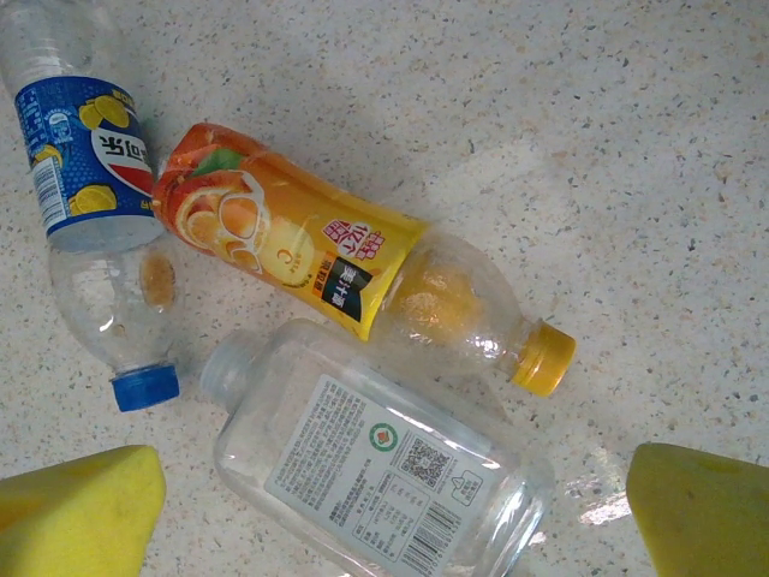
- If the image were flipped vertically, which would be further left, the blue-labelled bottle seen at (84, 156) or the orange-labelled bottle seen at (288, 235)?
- The blue-labelled bottle.
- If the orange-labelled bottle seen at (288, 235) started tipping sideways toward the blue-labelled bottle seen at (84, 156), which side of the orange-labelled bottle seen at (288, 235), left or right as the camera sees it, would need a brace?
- Left.
